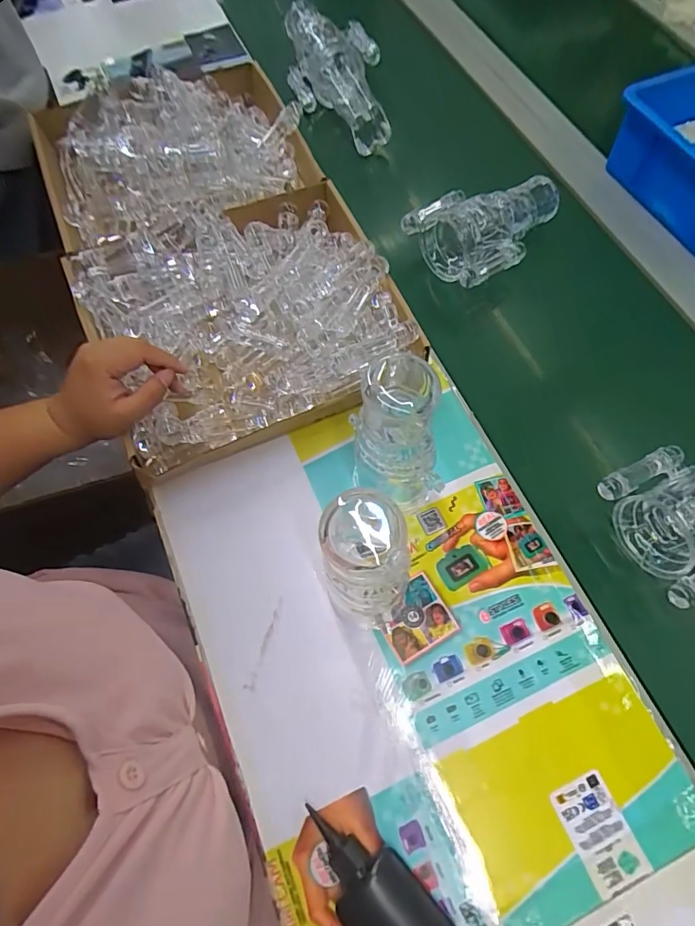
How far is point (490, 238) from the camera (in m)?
0.549
